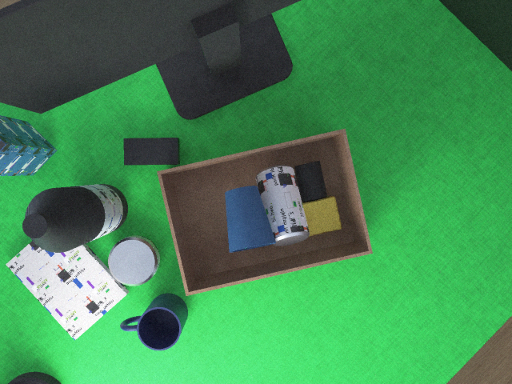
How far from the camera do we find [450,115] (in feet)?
3.197

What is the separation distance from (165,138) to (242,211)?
0.214 metres

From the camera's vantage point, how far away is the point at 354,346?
0.987 meters

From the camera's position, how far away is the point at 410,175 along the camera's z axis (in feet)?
3.207

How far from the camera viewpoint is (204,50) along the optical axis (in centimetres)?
75.8

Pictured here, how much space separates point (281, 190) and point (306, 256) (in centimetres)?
13.4

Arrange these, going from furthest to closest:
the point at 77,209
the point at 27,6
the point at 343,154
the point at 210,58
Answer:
the point at 343,154 > the point at 210,58 > the point at 77,209 > the point at 27,6

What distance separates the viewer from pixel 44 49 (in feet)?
1.896

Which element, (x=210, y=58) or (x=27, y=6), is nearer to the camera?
(x=27, y=6)

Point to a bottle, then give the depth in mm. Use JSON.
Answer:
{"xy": [74, 216], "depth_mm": 716}

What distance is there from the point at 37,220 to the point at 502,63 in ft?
2.657

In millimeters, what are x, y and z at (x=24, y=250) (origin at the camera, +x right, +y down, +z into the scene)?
(-402, 102, 954)

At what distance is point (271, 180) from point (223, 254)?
0.177 meters

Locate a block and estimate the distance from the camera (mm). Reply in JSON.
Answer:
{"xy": [151, 151], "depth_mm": 947}

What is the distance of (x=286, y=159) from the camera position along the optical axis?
3.184 ft

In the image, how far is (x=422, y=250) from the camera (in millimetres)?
983

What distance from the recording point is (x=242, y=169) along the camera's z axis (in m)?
0.970

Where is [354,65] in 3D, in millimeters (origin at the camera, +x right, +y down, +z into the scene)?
(173, -224, 969)

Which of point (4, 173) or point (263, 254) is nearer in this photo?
point (4, 173)
